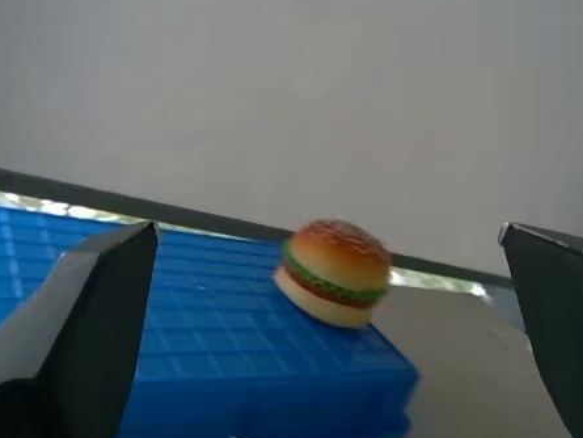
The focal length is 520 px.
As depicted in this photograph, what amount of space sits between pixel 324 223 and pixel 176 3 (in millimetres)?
295

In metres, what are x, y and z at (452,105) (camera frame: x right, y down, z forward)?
(0.244, -0.171, 0.775)

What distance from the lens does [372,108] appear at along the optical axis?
0.713 meters

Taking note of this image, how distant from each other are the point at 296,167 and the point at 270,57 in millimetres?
150

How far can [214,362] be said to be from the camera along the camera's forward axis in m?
0.311

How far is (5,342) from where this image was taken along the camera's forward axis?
0.211ft

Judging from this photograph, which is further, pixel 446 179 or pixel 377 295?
pixel 446 179

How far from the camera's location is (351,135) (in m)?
0.714

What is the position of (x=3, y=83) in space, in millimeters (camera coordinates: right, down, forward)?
(-292, -138, 516)

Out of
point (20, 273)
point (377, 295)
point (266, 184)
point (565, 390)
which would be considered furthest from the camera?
point (266, 184)

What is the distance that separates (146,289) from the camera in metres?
0.096

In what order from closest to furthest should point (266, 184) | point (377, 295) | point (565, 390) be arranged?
point (565, 390), point (377, 295), point (266, 184)

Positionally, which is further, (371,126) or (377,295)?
(371,126)

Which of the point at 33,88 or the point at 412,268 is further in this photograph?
the point at 412,268

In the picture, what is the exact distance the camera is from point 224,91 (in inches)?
23.65

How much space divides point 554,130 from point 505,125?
12.2 centimetres

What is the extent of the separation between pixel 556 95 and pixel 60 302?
94.6 cm

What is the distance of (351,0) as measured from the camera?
0.638 meters

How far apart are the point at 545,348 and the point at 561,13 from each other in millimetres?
878

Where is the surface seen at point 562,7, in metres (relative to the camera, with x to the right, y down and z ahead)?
(0.424, -0.332, 0.795)

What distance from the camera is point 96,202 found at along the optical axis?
0.561m

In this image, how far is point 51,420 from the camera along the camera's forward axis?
0.208 ft

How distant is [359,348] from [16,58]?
0.435 meters
